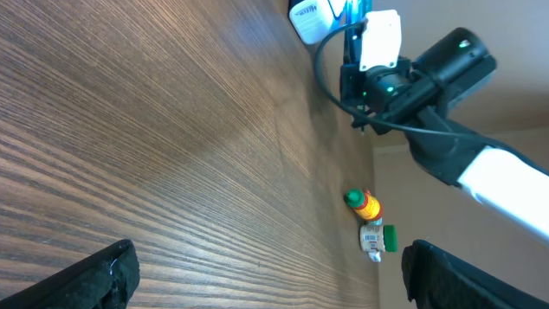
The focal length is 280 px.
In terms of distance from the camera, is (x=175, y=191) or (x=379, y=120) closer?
(x=175, y=191)

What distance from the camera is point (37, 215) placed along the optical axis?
0.438ft

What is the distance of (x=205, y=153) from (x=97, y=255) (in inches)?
6.64

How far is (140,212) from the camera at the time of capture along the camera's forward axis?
0.18 m

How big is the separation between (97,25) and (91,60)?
0.078ft

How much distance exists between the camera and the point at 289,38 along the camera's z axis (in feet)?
1.48

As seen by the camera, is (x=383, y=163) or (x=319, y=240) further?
(x=383, y=163)

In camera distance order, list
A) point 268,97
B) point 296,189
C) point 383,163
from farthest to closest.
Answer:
point 383,163 → point 296,189 → point 268,97

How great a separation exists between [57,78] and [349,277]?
612 mm

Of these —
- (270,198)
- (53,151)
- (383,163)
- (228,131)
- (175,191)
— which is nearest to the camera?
(53,151)

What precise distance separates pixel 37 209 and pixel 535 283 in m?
1.07

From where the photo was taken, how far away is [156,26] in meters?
0.21

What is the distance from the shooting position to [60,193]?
0.14 metres

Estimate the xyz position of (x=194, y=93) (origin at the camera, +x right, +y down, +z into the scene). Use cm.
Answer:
(-6.9, -5.3, 24.1)

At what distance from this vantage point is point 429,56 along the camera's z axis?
0.33m

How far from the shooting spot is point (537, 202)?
0.869 feet

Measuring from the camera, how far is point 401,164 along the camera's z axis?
1.03m

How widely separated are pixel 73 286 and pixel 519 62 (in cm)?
92.2

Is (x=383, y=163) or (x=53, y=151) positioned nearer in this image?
(x=53, y=151)

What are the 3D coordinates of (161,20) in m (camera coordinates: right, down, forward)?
(-0.088, -0.104, 0.217)

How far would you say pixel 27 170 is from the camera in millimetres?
132

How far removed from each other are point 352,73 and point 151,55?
298mm

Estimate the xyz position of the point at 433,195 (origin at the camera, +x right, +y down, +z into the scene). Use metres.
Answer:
(0.537, 0.138, 0.942)
